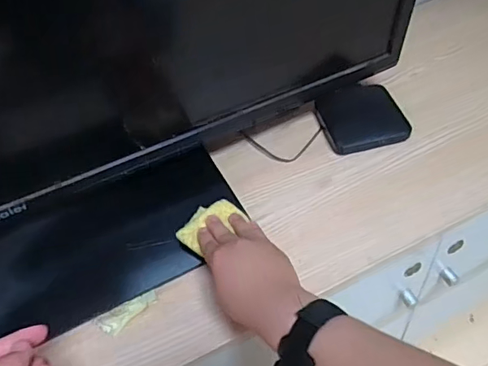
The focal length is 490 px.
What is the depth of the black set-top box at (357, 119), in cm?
71.3
